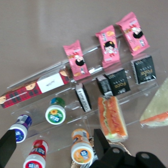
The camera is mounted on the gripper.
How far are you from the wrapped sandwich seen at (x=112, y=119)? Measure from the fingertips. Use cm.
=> 20 centimetres
